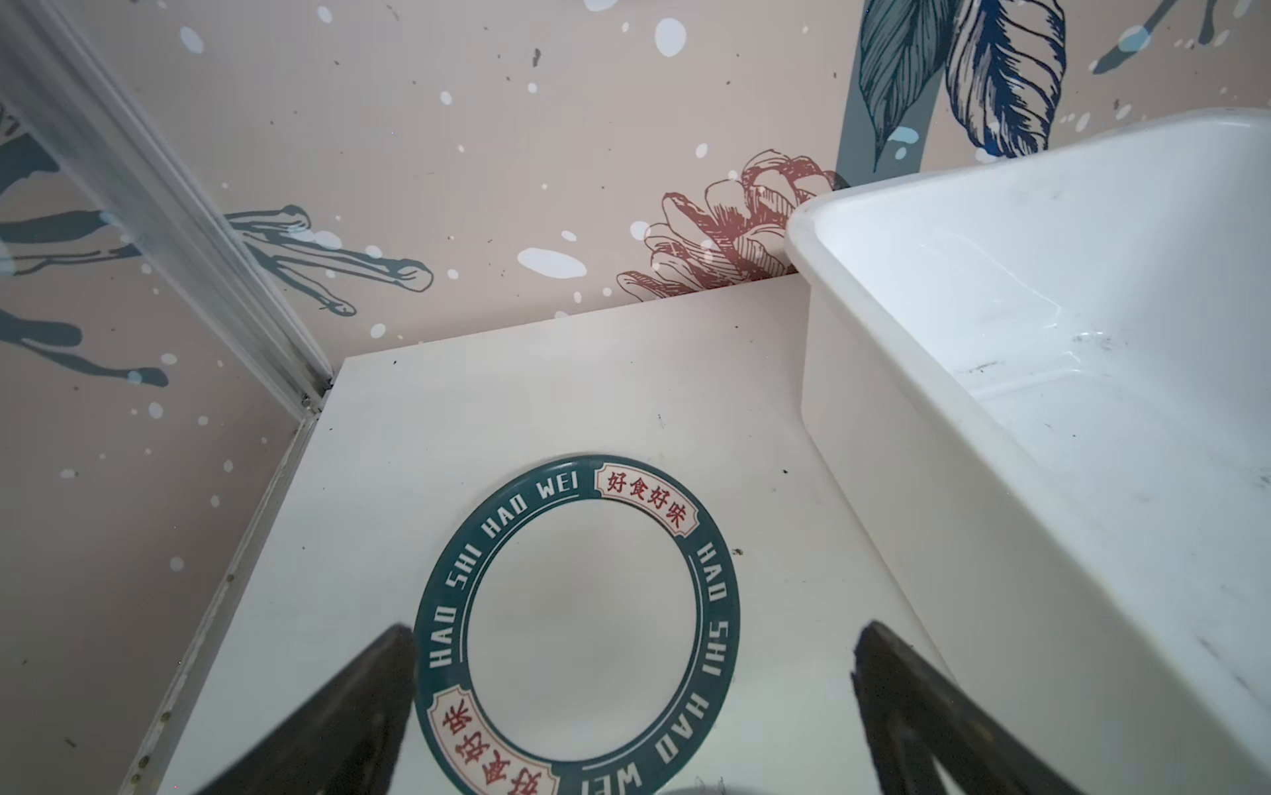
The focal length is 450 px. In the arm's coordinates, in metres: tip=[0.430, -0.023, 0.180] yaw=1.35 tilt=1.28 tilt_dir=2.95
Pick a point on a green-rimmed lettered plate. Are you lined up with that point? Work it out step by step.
Green-rimmed lettered plate: at (577, 621)
Going straight down, the gripper lands at: (669, 777)
Error right in the image ~ -0.049 m
Error up in the image ~ 0.069 m
Image right, in the arm's axes = (cos(yaw), sin(yaw)) = (cos(1.35), sin(1.35)) = (0.219, 0.976)
Image up, in the arm's axes = (-sin(yaw), cos(yaw)) = (-0.976, 0.219)
Move = error right * image right + error up * image up = -0.049 * (0.219, 0.976) + 0.069 * (-0.976, 0.219) = (-0.078, -0.033) m
New position = tip + move = (0.430, -0.023) + (-0.078, -0.033) = (0.352, -0.056) m
Length of the move = sqrt((-0.078)**2 + (-0.033)**2) = 0.085 m
Lined up (within 0.02 m)? 0.085 >= 0.02, so no
